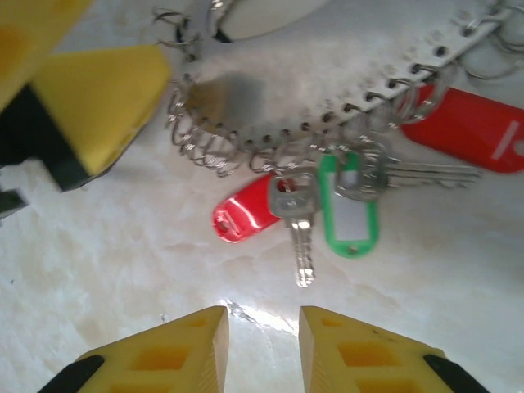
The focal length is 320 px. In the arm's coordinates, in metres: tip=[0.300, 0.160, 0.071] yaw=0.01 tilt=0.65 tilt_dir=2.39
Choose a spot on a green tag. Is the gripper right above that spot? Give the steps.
Green tag: pixel (350, 220)
Spot straight below the gripper: (327, 275)
Offset right in the picture ≈ 0.011 m
Offset up in the picture ≈ 0.026 m
Picture right, in the arm's axes = (cos(yaw), sin(yaw)) = (cos(0.01), sin(0.01)) = (1.000, 0.010)
Picture up, in the arm's axes = (-sin(yaw), cos(yaw)) = (-0.010, 1.000)
Move = offset right × picture right + offset up × picture up = 0.011 × (1.000, 0.010) + 0.026 × (-0.010, 1.000) = (0.011, 0.026) m
Goal = tip + move = (0.300, 0.160) + (0.011, 0.026) = (0.311, 0.186) m
Distance to move = √(0.011² + 0.026²) = 0.028 m
Lined up (within 0.02 m)? 0.028 ≥ 0.02, so no
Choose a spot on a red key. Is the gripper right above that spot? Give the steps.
Red key: pixel (242, 214)
Spot straight below the gripper: (327, 275)
Offset right in the picture ≈ -0.040 m
Offset up in the picture ≈ 0.027 m
Picture right, in the arm's axes = (cos(yaw), sin(yaw)) = (cos(0.01), sin(0.01)) = (1.000, 0.010)
Picture up, in the arm's axes = (-sin(yaw), cos(yaw)) = (-0.010, 1.000)
Move = offset right × picture right + offset up × picture up = -0.040 × (1.000, 0.010) + 0.027 × (-0.010, 1.000) = (-0.040, 0.027) m
Goal = tip + move = (0.300, 0.160) + (-0.040, 0.027) = (0.260, 0.187) m
Distance to move = √((-0.040)² + 0.027²) = 0.048 m
Lined up (within 0.02 m)? 0.048 ≥ 0.02, so no
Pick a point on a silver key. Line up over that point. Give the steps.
Silver key: pixel (297, 204)
Spot straight below the gripper: (327, 275)
Offset right in the picture ≈ -0.013 m
Offset up in the picture ≈ 0.032 m
Picture right, in the arm's axes = (cos(yaw), sin(yaw)) = (cos(0.01), sin(0.01)) = (1.000, 0.010)
Picture up, in the arm's axes = (-sin(yaw), cos(yaw)) = (-0.010, 1.000)
Move = offset right × picture right + offset up × picture up = -0.013 × (1.000, 0.010) + 0.032 × (-0.010, 1.000) = (-0.013, 0.032) m
Goal = tip + move = (0.300, 0.160) + (-0.013, 0.032) = (0.287, 0.192) m
Distance to move = √((-0.013)² + 0.032²) = 0.035 m
Lined up to begin with (within 0.02 m)? 0.035 ≥ 0.02, so no
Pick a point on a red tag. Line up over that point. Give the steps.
Red tag: pixel (479, 130)
Spot straight below the gripper: (327, 275)
Offset right in the picture ≈ 0.058 m
Offset up in the picture ≈ 0.059 m
Picture right, in the arm's axes = (cos(yaw), sin(yaw)) = (cos(0.01), sin(0.01)) = (1.000, 0.010)
Picture up, in the arm's axes = (-sin(yaw), cos(yaw)) = (-0.010, 1.000)
Move = offset right × picture right + offset up × picture up = 0.058 × (1.000, 0.010) + 0.059 × (-0.010, 1.000) = (0.057, 0.060) m
Goal = tip + move = (0.300, 0.160) + (0.057, 0.060) = (0.357, 0.220) m
Distance to move = √(0.057² + 0.060²) = 0.083 m
Lined up to begin with (within 0.02 m)? 0.083 ≥ 0.02, so no
